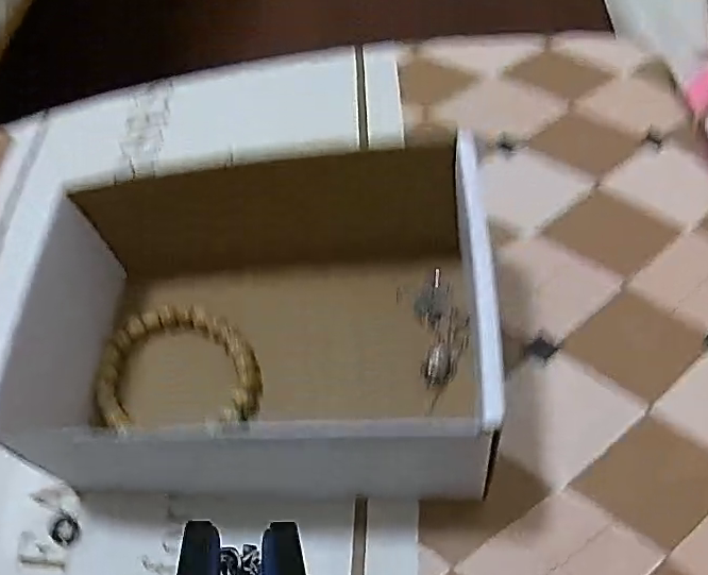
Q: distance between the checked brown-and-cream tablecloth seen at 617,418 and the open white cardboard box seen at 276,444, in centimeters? Approximately 13.9 centimeters.
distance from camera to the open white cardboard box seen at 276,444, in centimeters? The depth is 19.7 centimeters.
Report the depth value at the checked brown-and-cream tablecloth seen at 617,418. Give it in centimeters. Estimated at 24.5 centimeters.
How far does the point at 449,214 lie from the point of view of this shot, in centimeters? Roughly 28.0 centimeters from the viewpoint.
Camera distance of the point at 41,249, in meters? I'd say 0.249 meters.
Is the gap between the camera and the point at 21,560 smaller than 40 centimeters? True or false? true
